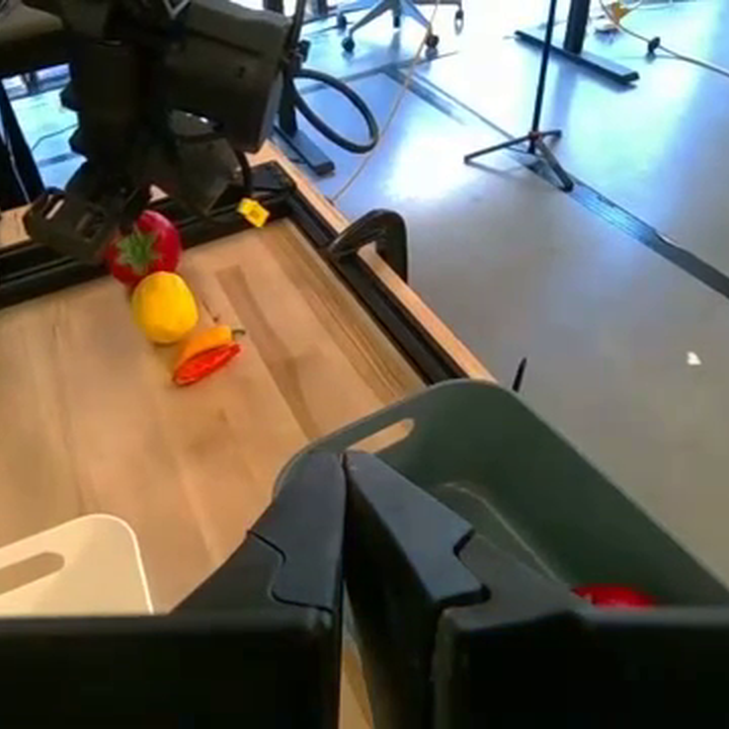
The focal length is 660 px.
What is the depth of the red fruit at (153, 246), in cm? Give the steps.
Actual size ≈ 6.5 cm
Edge pixels: (120, 280), (173, 227)
Size in pixels = √((173 - 120)² + (280 - 227)²) = 75 px
Distance = focal length · actual size / size in pixels = 660 · 6.5 / 75 = 57.2 cm
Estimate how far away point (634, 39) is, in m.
3.17
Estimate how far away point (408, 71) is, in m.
3.12
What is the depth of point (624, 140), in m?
2.48
